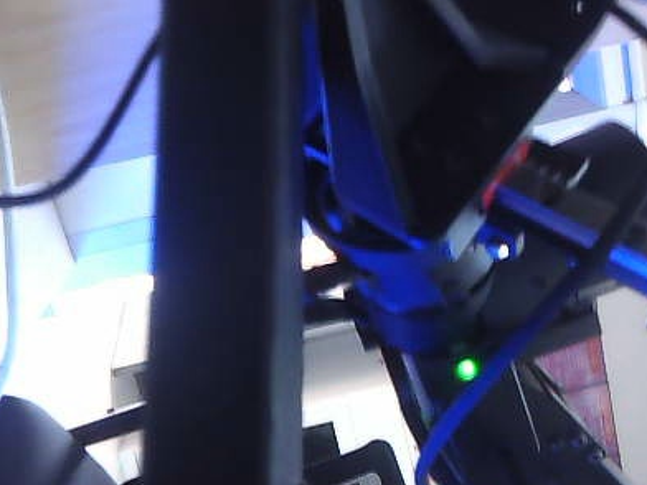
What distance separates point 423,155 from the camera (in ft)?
0.568

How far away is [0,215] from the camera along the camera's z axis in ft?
1.443

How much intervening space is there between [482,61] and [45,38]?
0.982 feet

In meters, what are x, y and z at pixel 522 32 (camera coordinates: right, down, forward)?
(0.049, -0.052, 0.186)

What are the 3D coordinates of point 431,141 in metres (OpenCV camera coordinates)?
(0.025, -0.023, 0.172)

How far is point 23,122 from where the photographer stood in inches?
16.21

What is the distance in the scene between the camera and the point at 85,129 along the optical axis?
0.418 meters

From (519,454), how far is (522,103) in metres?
0.193

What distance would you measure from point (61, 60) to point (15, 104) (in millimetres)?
36

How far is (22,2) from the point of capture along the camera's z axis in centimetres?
39.0

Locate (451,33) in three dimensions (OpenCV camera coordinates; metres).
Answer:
(0.029, -0.047, 0.166)

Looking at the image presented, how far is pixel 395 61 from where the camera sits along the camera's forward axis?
6.30 inches

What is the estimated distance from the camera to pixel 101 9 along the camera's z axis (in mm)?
395

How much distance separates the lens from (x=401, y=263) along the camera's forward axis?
0.240 metres

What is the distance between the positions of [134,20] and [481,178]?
0.943 feet

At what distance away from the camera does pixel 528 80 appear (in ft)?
0.576
